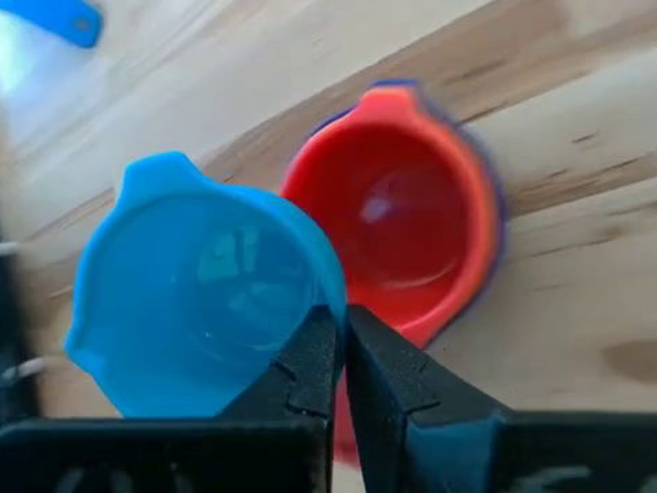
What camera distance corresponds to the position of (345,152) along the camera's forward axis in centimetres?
17.5

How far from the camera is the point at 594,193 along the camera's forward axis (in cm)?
17.7

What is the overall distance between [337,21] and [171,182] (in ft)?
0.51

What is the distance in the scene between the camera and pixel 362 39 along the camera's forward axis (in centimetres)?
21.4

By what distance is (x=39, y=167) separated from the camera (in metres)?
0.35

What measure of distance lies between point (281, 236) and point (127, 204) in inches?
1.60

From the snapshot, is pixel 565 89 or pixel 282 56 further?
pixel 282 56

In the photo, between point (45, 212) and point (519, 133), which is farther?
point (45, 212)

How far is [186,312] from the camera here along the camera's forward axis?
0.13 m

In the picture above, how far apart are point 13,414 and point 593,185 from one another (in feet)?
1.47

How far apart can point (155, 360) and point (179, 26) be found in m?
0.22

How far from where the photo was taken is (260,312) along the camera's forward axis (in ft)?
0.43

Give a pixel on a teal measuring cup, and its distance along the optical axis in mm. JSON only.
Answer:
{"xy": [200, 322], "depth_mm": 133}

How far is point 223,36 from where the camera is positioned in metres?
0.25

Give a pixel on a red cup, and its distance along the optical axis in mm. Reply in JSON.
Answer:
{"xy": [401, 234], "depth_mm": 202}

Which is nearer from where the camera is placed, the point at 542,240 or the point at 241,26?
the point at 542,240

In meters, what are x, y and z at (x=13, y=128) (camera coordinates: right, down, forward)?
(-0.271, -0.102, 0.361)

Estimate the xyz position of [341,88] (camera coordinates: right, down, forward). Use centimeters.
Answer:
(0.6, -7.8, 22.1)

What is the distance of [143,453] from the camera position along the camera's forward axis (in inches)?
1.33
